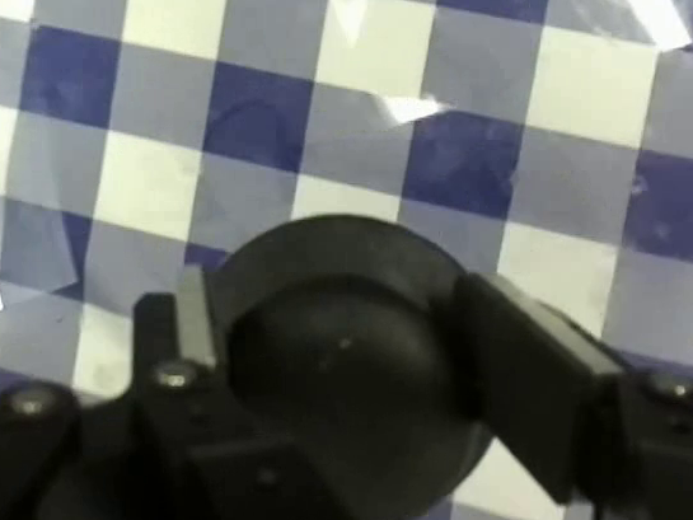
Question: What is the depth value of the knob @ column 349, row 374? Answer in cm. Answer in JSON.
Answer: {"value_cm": 15.3}

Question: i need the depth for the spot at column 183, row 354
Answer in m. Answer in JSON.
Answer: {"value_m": 0.134}

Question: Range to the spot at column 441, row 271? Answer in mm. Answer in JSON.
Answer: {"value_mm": 174}

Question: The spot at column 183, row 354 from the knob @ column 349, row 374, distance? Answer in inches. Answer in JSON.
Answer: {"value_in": 1.2}

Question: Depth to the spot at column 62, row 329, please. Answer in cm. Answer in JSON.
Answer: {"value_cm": 21.6}

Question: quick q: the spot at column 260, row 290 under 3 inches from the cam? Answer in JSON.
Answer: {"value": false}

